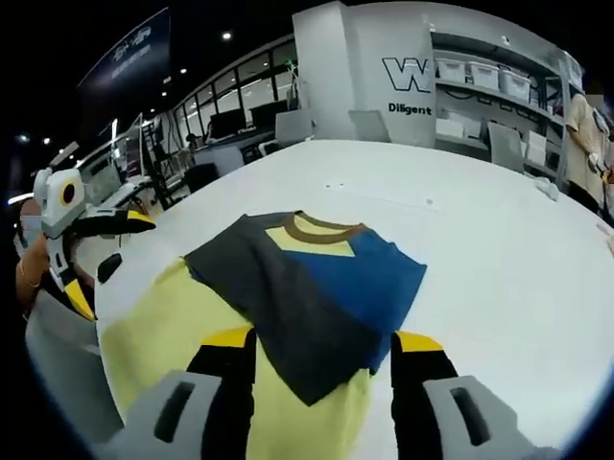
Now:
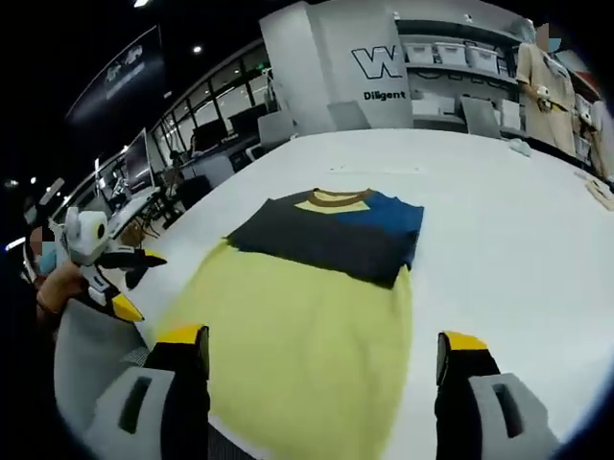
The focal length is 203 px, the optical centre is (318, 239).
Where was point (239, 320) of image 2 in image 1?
[168, 366]
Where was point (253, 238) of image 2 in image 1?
[208, 266]
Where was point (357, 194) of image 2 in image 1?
[346, 228]
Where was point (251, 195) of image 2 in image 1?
[233, 203]
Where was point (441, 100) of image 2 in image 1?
[467, 122]
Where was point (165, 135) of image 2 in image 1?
[186, 116]
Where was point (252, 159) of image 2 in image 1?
[263, 155]
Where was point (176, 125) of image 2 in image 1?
[197, 108]
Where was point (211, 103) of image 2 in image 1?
[235, 91]
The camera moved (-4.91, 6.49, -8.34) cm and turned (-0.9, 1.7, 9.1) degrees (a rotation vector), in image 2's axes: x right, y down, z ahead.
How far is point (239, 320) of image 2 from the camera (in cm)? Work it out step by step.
Same point in image 1: (168, 366)
Lens distortion: too large to triangulate
Depth by eye ~ 22.8 cm
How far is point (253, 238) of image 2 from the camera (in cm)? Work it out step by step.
Same point in image 1: (208, 266)
Lens distortion: too large to triangulate
Depth by eye ~ 34.8 cm
